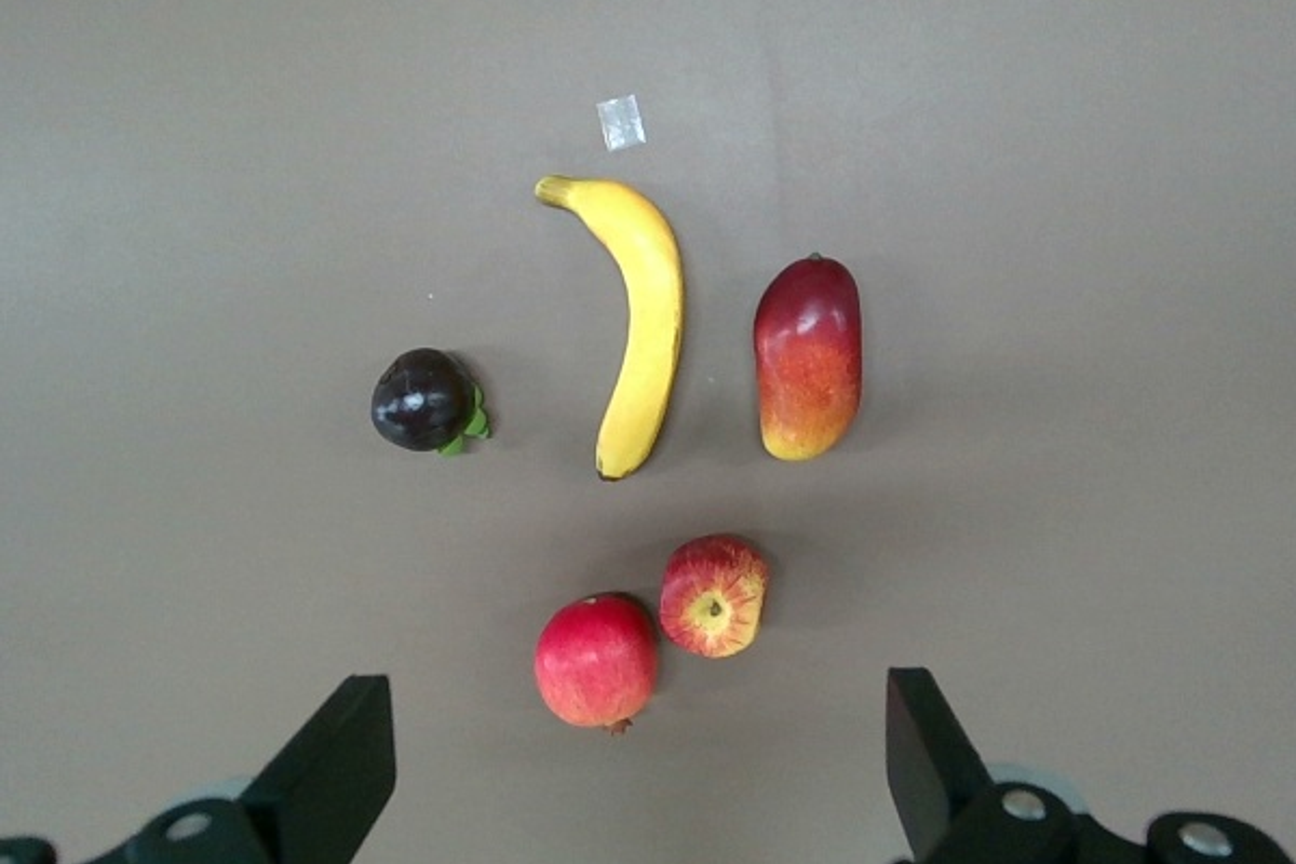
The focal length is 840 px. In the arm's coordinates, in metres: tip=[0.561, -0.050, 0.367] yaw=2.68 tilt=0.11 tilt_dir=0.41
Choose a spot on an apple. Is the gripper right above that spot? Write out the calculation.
Apple: at (713, 599)
Going straight down, the gripper lands at: (722, 372)
Gap right in the picture: about -0.005 m
Gap up in the picture: about -0.124 m
Picture right, in the arm's axes = (cos(yaw), sin(yaw)) = (cos(2.68), sin(2.68)) = (-0.895, 0.445)
Picture up, in the arm's axes = (-sin(yaw), cos(yaw)) = (-0.445, -0.895)
Move = gap right * picture right + gap up * picture up = -0.005 * (-0.895, 0.445) + (-0.124) * (-0.445, -0.895) = (0.060, 0.109) m
New position = tip + move = (0.561, -0.050) + (0.060, 0.109) = (0.621, 0.059) m
Distance to move = sqrt(0.060^2 + 0.109^2) = 0.124 m
Lined up (within 0.02 m)? 0.124 >= 0.02, so no
